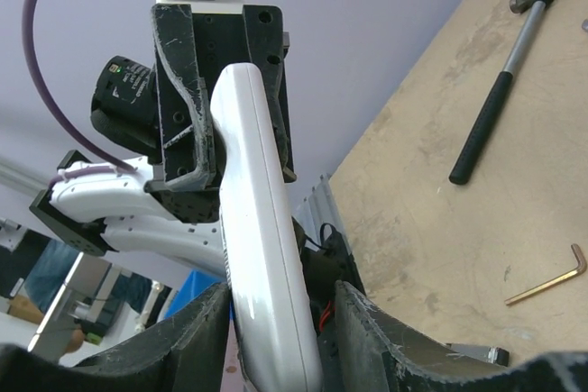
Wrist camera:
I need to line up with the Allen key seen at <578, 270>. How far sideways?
19.8 cm to the right, more or less.
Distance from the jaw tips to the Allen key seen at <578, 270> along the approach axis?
Approximately 7.1 cm.
